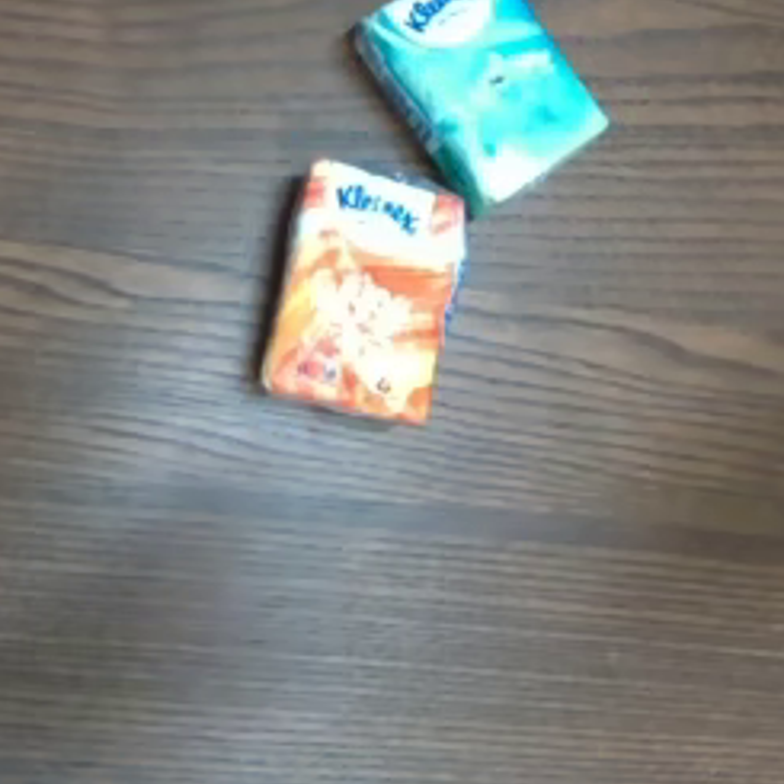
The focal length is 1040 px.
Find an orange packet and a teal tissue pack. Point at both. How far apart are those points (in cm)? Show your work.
Orange packet: pixel (376, 260), depth ≈ 31.9 cm
Teal tissue pack: pixel (459, 52), depth ≈ 33.8 cm
Offset in the image plane ≈ 7.4 cm
Depth offset = 33.8 - 31.9 = 1.9 cm
Total distance = sqrt(offset in the image plane^2 + depth offset^2) = sqrt(7.4^2 + 1.9^2) = 7.6 cm
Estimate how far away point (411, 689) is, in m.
0.34
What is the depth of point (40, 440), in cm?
32.1
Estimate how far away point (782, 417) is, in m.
0.38
